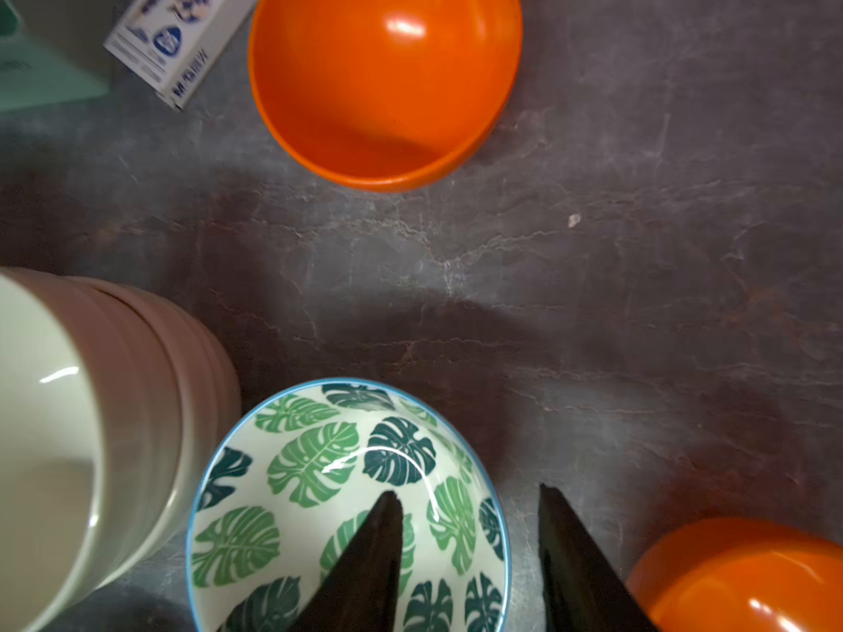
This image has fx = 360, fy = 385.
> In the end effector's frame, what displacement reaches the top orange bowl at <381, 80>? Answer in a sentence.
Along the gripper's own axes, the top orange bowl at <381, 80> is offset from the fingertips by 0.045 m to the left, 0.105 m up and 0.153 m forward.
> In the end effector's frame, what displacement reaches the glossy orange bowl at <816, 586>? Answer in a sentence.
Along the gripper's own axes, the glossy orange bowl at <816, 586> is offset from the fingertips by 0.124 m to the right, 0.050 m down and 0.010 m forward.
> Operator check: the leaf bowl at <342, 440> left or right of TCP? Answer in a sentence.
To line up with the leaf bowl at <342, 440>, the gripper must shift left.
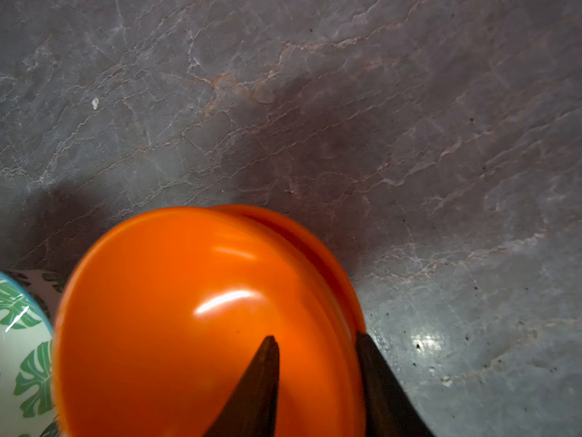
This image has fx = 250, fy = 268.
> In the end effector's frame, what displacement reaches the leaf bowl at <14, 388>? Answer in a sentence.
Along the gripper's own axes, the leaf bowl at <14, 388> is offset from the fingertips by 0.197 m to the left, 0.087 m down and 0.035 m forward.
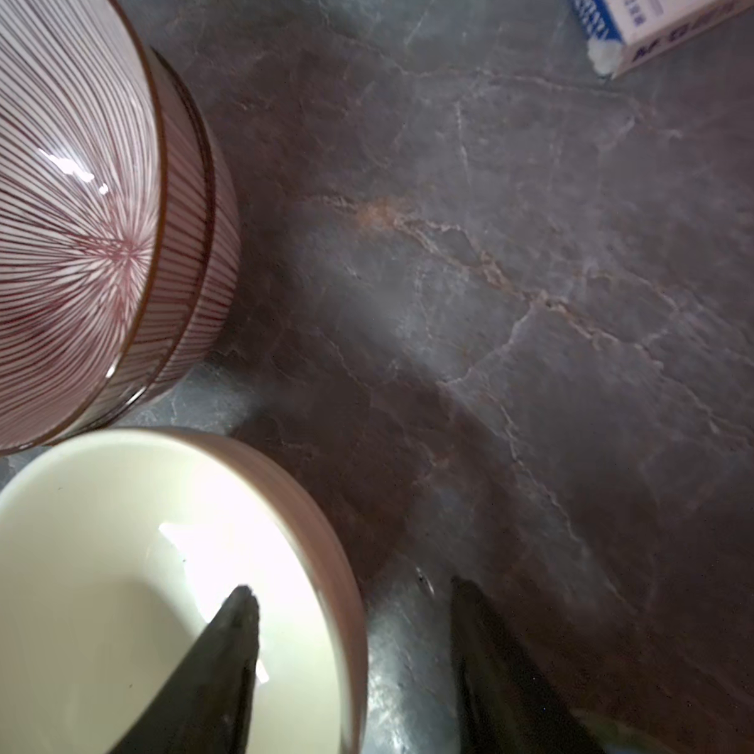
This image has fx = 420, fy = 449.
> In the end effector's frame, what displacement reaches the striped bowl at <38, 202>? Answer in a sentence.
Along the gripper's own axes, the striped bowl at <38, 202> is offset from the fingertips by 0.110 m to the left, 0.071 m up and 0.094 m forward.
